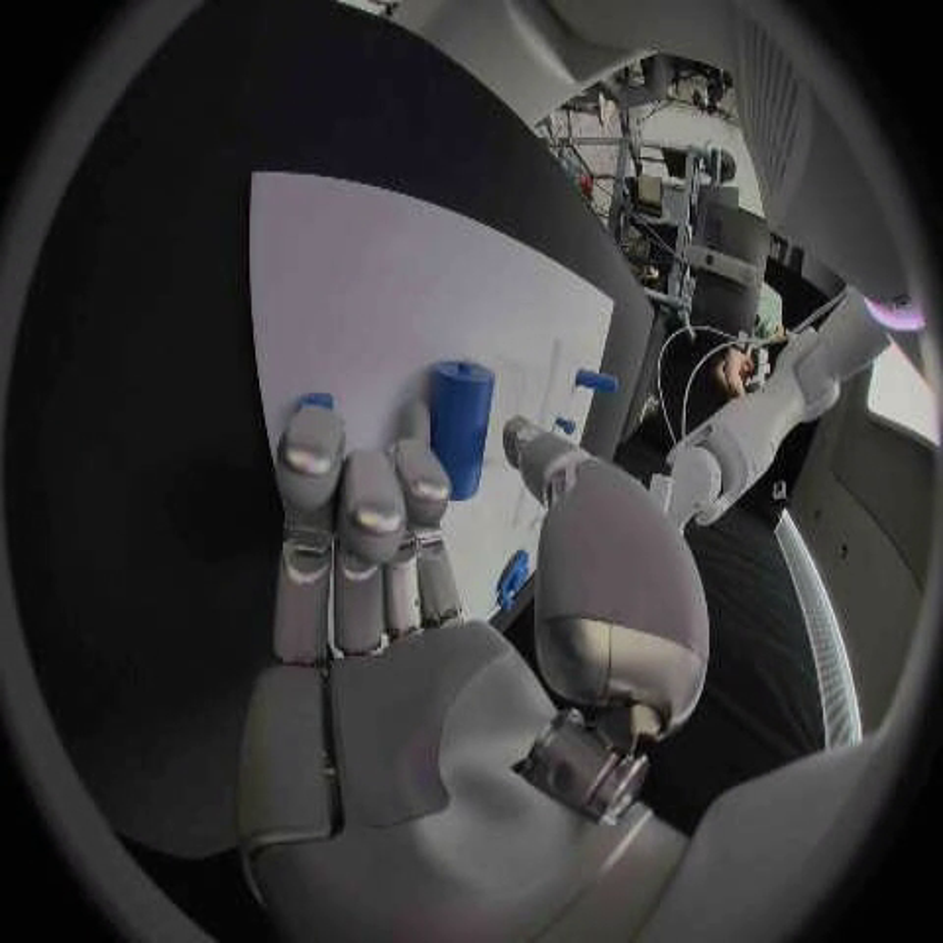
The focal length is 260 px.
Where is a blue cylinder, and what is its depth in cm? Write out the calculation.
Position in the image: (460, 421)
Endpoints: (431, 431), (488, 431)
Apparent size = 488 - 431 = 57 px
Physical size: about 3.0 cm
Depth = focal length * physical size / apparent size = 260 * 3.0 / 57 = 13.7 cm
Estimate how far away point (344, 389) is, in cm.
11.2
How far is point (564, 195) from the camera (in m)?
0.163
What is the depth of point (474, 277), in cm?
13.8
